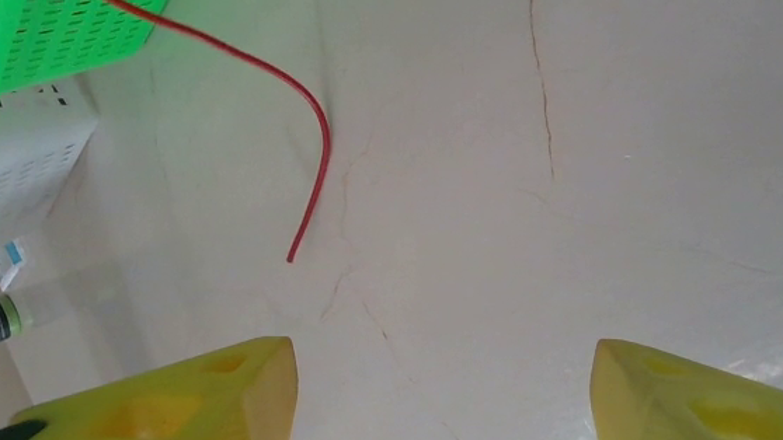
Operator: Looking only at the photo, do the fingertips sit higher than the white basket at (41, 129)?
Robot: No.
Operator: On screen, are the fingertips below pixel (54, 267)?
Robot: Yes.
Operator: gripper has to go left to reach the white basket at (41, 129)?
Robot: Yes.
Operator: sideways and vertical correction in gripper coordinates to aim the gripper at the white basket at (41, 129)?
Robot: Left 0.252 m; down 0.060 m.
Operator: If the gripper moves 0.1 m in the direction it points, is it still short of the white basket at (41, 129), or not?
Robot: Yes.
